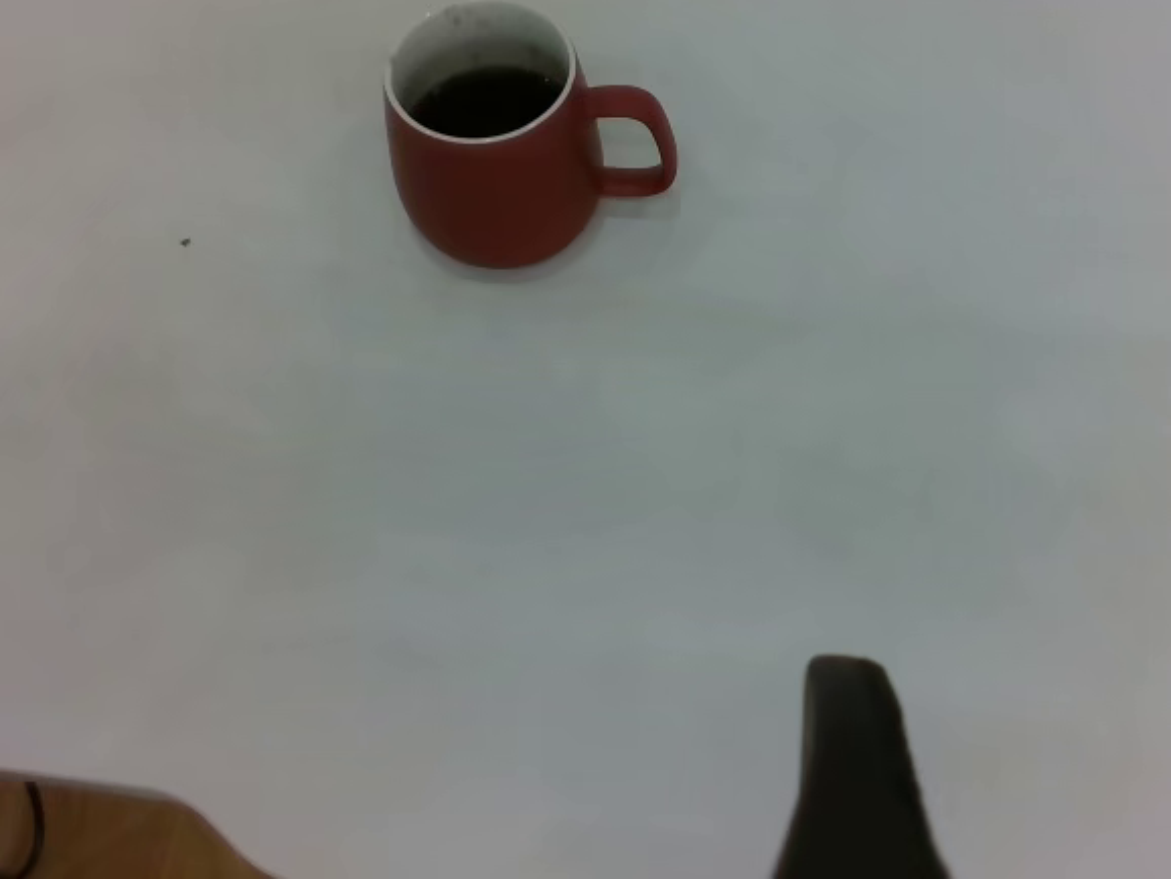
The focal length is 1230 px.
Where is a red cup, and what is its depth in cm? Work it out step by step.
Pixel: (501, 201)
Endpoints: (446, 8), (577, 234)
Size in pixels = sqrt((577 - 446)^2 + (234 - 8)^2) = 261 px
Actual size: about 11.3 cm
Distance from the camera = focal length * actual size / size in pixels = 1230 * 11.3 / 261 = 53.3 cm
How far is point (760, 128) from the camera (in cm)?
61.3
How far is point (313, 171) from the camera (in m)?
0.60
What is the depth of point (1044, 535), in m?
0.51
